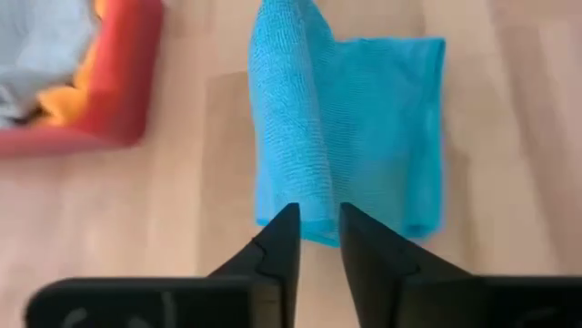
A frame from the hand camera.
**Question:** If I flick the orange towel at (61, 99) sideways toward whichever left-or-right border of the image is farthest, does it go left or right?
**Answer:** right

**Question:** To set a sponge in the same half of the image as the part of the orange towel at (61, 99), should the robot put it in the right or left half?
**Answer:** left

